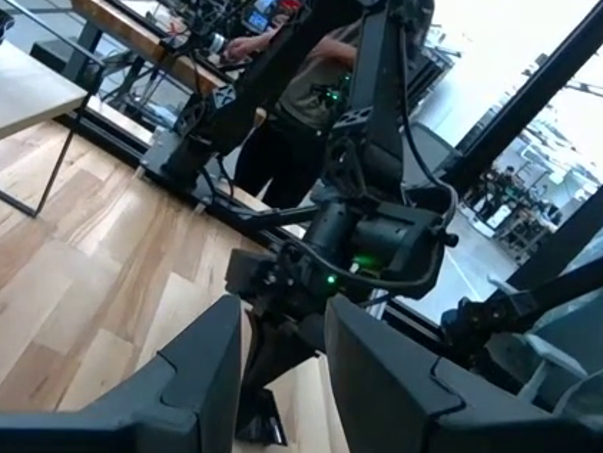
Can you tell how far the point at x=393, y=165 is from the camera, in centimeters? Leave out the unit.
47.1
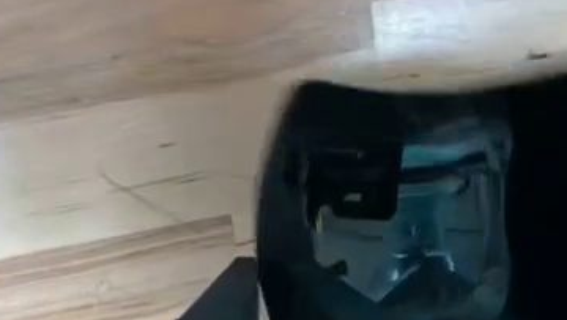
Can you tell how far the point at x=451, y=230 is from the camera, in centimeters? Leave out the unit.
13.2
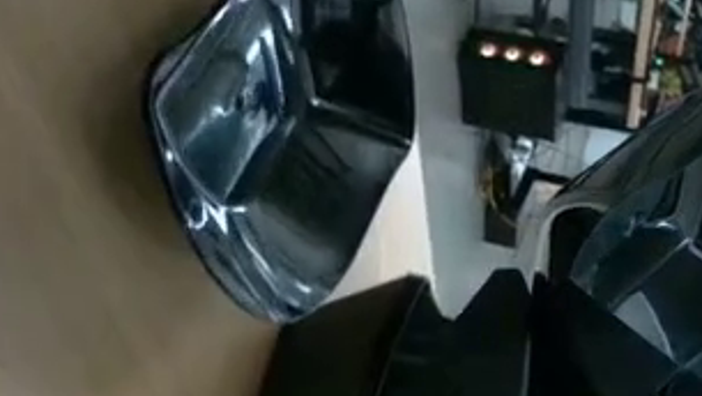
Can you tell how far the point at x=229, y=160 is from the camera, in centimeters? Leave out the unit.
15.4
